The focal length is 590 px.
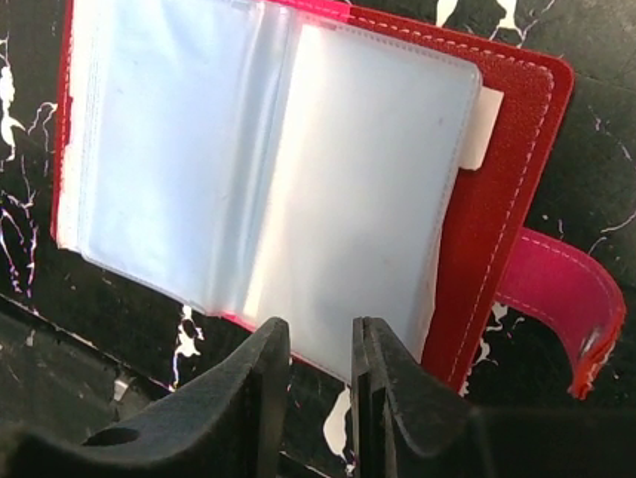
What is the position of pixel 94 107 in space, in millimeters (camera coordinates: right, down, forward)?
(-71, -42, 191)

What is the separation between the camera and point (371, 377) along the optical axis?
100 millimetres

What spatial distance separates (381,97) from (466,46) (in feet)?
0.077

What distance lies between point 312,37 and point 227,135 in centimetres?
3.7

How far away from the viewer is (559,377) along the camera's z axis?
152mm

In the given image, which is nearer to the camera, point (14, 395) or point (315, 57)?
point (315, 57)

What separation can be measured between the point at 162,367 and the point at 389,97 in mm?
137

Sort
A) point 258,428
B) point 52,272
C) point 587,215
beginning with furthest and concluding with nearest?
point 52,272 → point 587,215 → point 258,428

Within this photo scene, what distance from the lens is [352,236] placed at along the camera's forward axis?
161 mm

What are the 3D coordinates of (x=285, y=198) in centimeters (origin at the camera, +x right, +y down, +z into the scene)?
(-0.9, -1.2, 16.9)

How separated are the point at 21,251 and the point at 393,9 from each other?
0.594 ft

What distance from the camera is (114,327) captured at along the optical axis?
229 millimetres

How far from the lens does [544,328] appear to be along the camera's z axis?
0.495 ft

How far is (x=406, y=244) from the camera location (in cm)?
15.4

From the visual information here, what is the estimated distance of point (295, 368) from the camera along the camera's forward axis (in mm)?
193

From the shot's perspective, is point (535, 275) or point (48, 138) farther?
point (48, 138)

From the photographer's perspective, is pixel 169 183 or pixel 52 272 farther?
pixel 52 272

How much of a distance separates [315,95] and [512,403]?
10.1 cm

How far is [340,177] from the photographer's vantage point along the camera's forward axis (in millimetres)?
159

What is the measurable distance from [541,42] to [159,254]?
0.128m

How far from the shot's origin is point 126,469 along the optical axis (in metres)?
0.043

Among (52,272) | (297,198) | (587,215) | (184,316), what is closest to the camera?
(587,215)

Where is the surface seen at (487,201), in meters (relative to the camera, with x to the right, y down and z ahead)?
(0.043, -0.009, 0.145)
